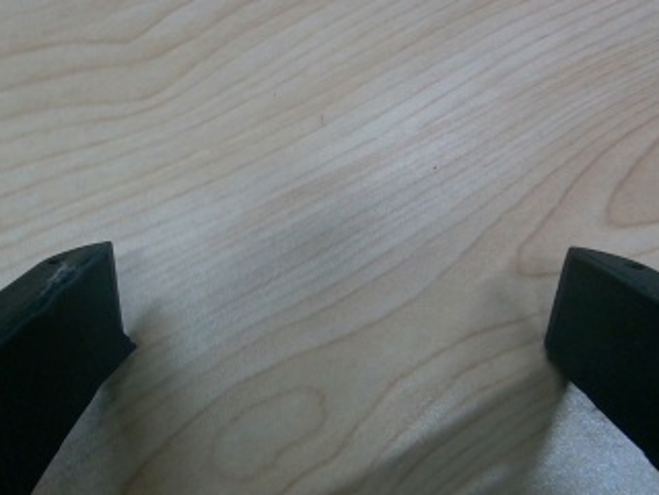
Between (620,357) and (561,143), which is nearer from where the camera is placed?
(620,357)

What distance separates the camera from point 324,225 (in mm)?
110

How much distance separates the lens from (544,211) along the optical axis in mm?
115

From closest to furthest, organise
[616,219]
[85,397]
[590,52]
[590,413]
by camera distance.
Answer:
[85,397]
[590,413]
[616,219]
[590,52]

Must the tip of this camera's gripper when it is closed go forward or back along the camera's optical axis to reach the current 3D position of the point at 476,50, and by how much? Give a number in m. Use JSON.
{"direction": "forward", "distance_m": 0.024}

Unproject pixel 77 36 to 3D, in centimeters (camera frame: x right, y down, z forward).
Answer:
(-7.9, -6.6, 13.3)

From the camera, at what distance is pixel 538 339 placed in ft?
0.33

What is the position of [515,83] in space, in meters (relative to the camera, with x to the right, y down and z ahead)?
(0.053, -0.047, 0.133)

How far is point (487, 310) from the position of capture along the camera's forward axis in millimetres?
103

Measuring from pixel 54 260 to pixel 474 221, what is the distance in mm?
92

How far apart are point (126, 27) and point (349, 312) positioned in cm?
11.4

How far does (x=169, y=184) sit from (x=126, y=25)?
6.3 cm

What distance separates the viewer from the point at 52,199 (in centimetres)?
10.8

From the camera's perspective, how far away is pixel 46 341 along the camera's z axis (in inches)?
2.44

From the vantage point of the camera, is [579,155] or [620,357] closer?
[620,357]

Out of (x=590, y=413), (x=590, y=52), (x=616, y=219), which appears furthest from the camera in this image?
(x=590, y=52)

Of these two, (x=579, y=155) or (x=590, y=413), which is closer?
(x=590, y=413)

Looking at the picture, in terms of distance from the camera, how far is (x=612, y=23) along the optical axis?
0.14 meters

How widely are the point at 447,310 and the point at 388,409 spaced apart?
26 mm

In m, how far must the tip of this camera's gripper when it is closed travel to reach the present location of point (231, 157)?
0.04

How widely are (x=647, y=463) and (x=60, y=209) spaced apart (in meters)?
0.14

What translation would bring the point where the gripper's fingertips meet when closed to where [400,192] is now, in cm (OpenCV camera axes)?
(1.8, -2.1, 0.1)

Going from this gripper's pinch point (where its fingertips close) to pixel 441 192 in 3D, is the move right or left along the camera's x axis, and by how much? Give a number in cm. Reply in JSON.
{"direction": "right", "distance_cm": 2.8}

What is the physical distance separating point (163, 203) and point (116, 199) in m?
0.01

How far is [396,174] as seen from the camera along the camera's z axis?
11.7cm

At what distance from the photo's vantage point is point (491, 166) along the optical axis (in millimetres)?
120

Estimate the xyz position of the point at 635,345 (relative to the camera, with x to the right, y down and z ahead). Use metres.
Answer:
(0.046, 0.015, 0.072)
